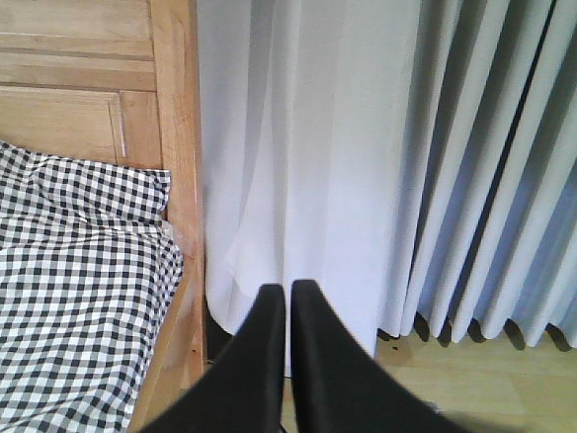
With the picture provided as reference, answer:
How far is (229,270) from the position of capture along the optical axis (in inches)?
42.43

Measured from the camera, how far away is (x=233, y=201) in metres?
1.039

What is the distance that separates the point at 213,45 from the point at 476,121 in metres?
0.602

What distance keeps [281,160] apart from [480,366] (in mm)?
827

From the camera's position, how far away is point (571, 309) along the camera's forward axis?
139.1 cm

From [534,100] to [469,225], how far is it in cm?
32.3

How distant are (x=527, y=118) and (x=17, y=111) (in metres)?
0.990

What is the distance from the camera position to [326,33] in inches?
34.41

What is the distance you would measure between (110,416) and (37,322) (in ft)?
0.589

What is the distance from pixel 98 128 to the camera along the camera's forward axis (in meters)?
0.871

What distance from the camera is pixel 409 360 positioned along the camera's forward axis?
4.443 feet

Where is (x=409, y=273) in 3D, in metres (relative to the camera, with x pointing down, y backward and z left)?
(0.146, -1.276, -0.312)

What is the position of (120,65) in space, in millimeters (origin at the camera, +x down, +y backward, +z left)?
(-251, -810, 280)

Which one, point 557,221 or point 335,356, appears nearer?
point 335,356

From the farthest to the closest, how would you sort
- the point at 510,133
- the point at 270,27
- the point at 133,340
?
the point at 510,133, the point at 270,27, the point at 133,340

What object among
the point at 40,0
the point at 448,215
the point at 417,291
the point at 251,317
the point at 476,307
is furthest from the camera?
the point at 476,307

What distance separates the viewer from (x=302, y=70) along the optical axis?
87.4 centimetres

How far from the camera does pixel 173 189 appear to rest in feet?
3.020

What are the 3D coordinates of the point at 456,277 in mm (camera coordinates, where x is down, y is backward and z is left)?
(155, -1274, -432)

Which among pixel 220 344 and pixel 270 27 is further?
pixel 220 344

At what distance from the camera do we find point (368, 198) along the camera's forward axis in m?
1.022

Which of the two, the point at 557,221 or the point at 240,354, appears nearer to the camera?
the point at 240,354

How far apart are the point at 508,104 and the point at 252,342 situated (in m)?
1.075
